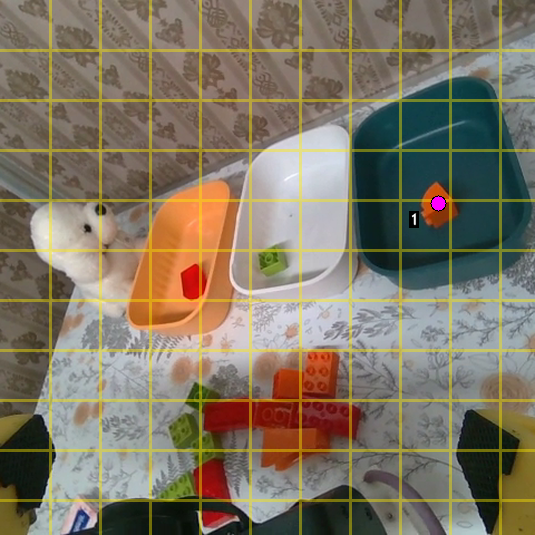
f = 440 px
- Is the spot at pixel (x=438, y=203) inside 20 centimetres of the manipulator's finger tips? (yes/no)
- No
